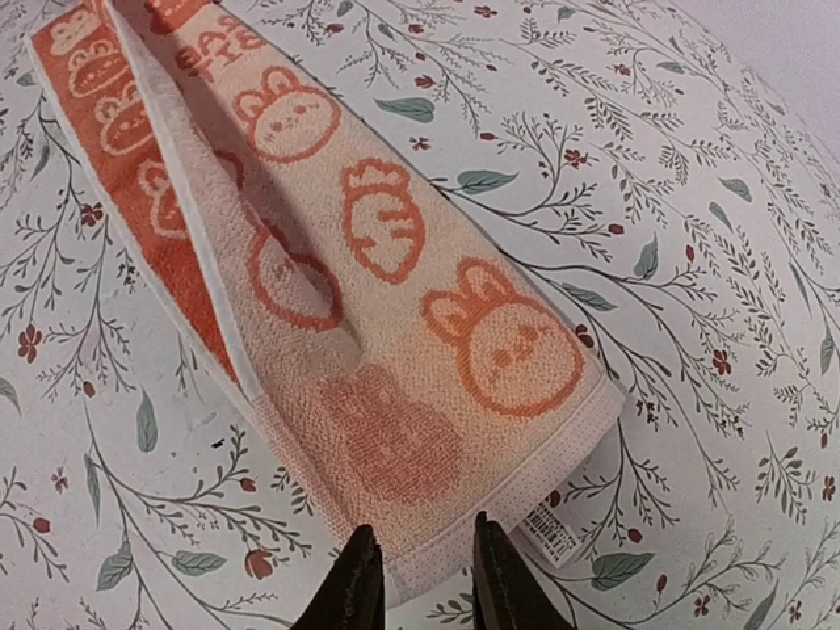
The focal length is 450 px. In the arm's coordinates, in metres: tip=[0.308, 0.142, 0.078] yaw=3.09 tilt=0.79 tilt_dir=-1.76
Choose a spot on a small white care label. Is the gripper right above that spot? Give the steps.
Small white care label: pixel (558, 532)
Spot straight below the gripper: (406, 514)
Error right in the picture ~ 0.064 m
Error up in the picture ~ -0.015 m
Picture right, in the arm's axes = (cos(yaw), sin(yaw)) = (cos(3.09), sin(3.09)) = (-0.999, 0.052)
Picture up, in the arm's axes = (-sin(yaw), cos(yaw)) = (-0.052, -0.999)
Move = error right * picture right + error up * picture up = 0.064 * (-0.999, 0.052) + (-0.015) * (-0.052, -0.999) = (-0.063, 0.018) m
Goal = tip + move = (0.308, 0.142) + (-0.063, 0.018) = (0.245, 0.160) m
Distance to move = sqrt((-0.063)**2 + 0.018**2) = 0.066 m
Lined up (within 0.02 m)? 0.066 >= 0.02, so no
